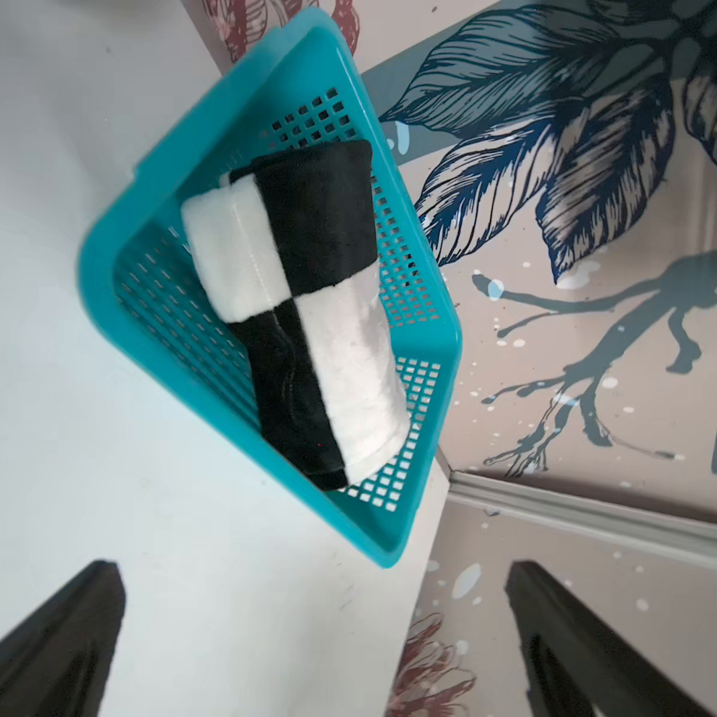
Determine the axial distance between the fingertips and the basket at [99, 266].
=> around 10.1 centimetres
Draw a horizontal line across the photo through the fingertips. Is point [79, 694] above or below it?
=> below
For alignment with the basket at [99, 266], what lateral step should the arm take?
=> 9.2 centimetres left
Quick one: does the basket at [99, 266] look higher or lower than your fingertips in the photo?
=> higher
